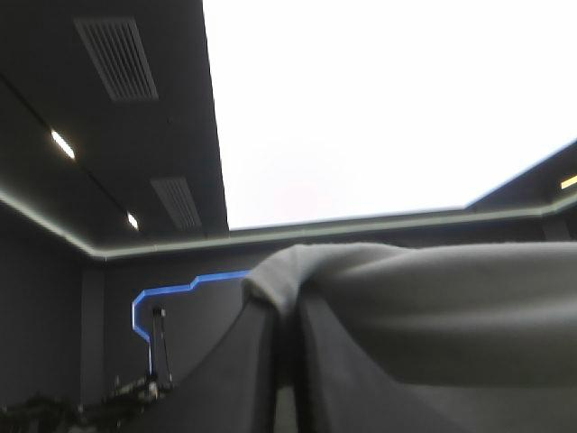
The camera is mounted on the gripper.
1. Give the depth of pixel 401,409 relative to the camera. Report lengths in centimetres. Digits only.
6.4
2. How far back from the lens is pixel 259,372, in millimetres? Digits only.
77
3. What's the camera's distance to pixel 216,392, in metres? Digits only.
0.068
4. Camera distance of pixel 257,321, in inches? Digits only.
3.6
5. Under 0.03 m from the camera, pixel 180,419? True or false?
False
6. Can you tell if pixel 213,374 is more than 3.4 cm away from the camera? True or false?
True
